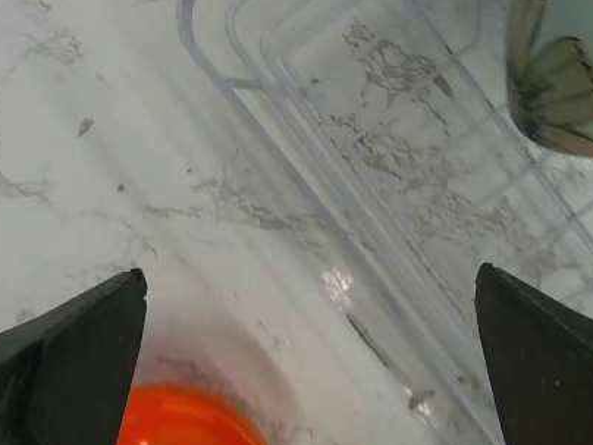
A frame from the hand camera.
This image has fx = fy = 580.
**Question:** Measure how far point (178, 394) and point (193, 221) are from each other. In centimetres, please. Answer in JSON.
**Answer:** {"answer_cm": 9.0}

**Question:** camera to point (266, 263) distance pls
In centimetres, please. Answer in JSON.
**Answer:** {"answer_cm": 30.4}

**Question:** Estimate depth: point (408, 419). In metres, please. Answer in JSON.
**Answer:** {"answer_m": 0.302}

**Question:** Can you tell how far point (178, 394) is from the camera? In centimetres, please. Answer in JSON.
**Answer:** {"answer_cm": 26.1}

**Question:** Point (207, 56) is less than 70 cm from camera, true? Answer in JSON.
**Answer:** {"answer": true}

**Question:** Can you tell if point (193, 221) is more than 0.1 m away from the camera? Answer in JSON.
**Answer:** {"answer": true}

